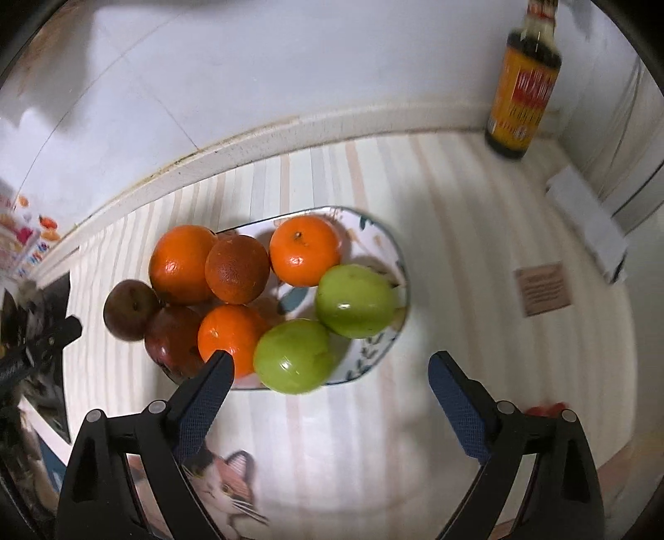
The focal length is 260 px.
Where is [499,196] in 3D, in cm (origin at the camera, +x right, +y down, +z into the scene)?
(19.2, -9.7, 23.3)

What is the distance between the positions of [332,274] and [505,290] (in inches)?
6.65

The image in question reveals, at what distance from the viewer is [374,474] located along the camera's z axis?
17.9 cm

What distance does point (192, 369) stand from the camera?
0.198m

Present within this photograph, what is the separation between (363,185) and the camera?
10.49 inches

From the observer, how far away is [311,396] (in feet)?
0.695

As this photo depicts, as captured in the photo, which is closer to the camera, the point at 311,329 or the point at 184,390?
the point at 184,390

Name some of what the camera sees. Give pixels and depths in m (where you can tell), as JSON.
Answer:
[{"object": "dark sauce bottle", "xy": [523, 92]}, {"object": "dark red apple", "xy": [174, 337], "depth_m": 0.186}, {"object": "white box", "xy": [589, 220]}, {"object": "brown round fruit", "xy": [129, 310], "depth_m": 0.184}, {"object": "patterned plate", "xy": [367, 235], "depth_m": 0.223}, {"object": "small brown card", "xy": [544, 289], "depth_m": 0.195}]

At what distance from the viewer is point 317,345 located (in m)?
0.162

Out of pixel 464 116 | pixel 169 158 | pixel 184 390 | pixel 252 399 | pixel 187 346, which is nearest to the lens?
pixel 184 390

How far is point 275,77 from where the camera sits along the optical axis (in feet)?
0.674

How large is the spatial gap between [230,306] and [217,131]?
0.755ft

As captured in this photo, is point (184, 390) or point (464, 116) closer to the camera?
point (184, 390)

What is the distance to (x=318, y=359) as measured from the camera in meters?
0.160

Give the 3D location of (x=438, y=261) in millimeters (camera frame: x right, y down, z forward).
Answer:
(102, -19, 226)

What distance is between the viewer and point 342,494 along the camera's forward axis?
177 millimetres

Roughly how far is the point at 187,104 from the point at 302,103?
139 mm

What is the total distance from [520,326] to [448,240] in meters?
0.111
